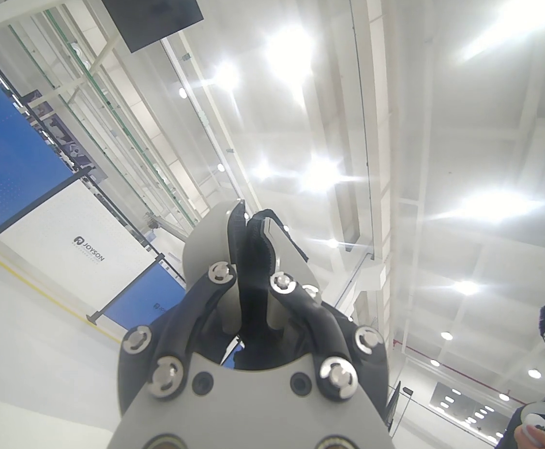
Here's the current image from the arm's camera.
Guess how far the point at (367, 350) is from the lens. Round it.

7 cm

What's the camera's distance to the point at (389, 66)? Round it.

426 cm

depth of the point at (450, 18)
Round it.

339 cm

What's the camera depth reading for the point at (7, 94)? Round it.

195 cm

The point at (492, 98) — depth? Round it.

389 cm

